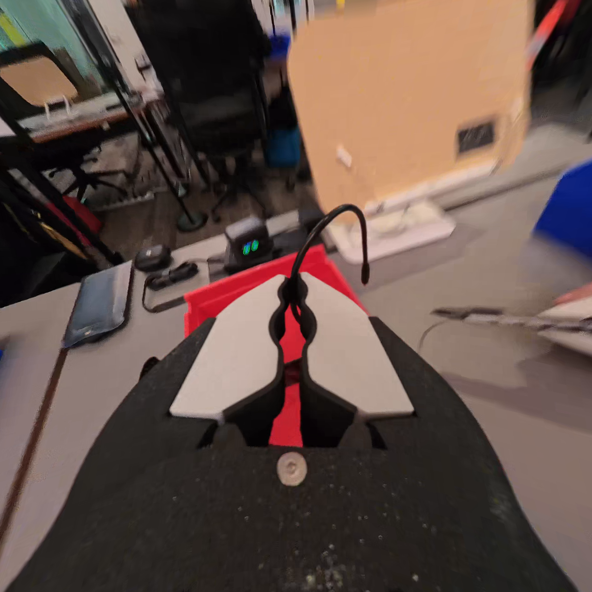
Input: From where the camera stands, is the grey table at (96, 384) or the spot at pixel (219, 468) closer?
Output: spot at pixel (219, 468)
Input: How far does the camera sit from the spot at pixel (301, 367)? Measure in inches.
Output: 3.0
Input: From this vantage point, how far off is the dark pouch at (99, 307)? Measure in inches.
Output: 19.1
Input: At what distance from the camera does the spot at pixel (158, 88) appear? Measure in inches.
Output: 69.0
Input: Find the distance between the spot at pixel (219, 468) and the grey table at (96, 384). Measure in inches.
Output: 18.9
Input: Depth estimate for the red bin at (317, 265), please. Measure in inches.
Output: 15.0
